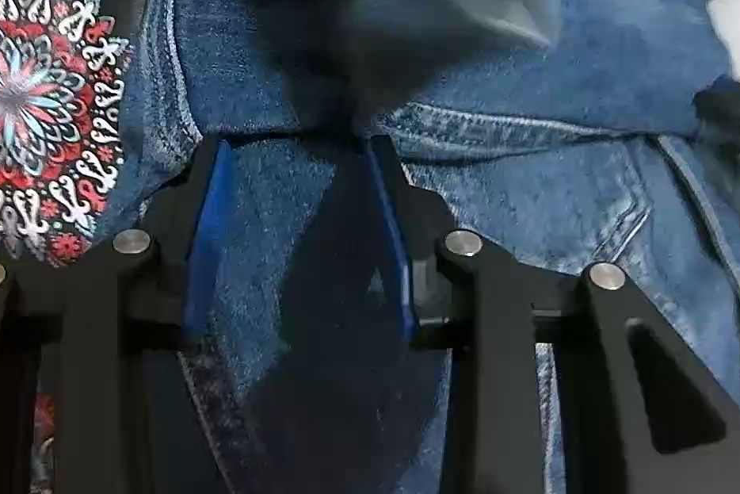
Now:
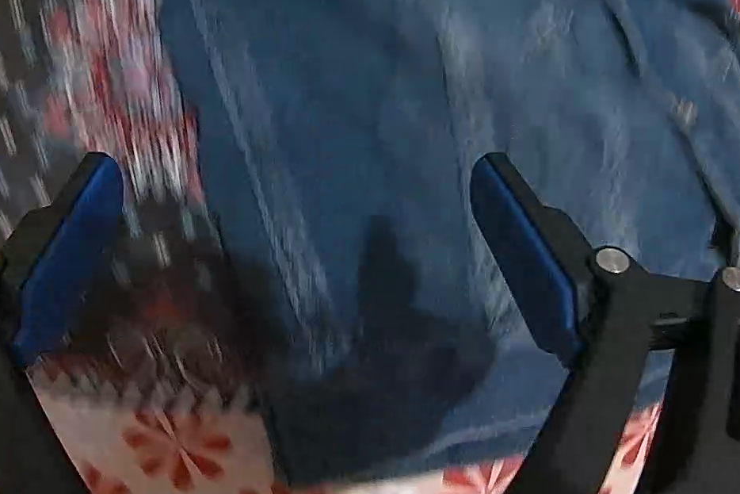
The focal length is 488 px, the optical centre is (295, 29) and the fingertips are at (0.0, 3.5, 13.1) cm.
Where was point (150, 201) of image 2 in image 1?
[2, 249]
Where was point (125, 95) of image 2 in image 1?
out of view
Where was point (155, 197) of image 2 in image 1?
[8, 245]
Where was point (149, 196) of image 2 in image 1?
[0, 243]
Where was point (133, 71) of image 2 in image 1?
out of view
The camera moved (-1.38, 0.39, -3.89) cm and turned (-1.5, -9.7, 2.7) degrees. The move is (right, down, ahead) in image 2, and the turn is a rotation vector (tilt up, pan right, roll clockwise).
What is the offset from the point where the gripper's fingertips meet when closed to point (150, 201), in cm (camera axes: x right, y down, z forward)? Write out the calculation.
In image 1: (2, 249)
Lens distortion: too large to triangulate
Depth ≈ 17.2 cm
Right of the camera ≈ -5.5 cm
Down from the camera ≈ 6.5 cm
From the fingertips = (right, down, depth) - fingertips = (-5.5, 6.5, 17.2) - (0.0, 3.5, 13.1) = (-5.5, 3.0, 4.1) cm
Between the fingers? no
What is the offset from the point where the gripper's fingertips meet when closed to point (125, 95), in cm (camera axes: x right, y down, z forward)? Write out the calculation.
In image 1: out of view, so can't triangulate
Depth ≈ 18.5 cm
Right of the camera ≈ -6.8 cm
Down from the camera ≈ 2.6 cm
From the fingertips = (right, down, depth) - fingertips = (-6.8, 2.6, 18.5) - (0.0, 3.5, 13.1) = (-6.8, -0.9, 5.4) cm
Between the fingers? no
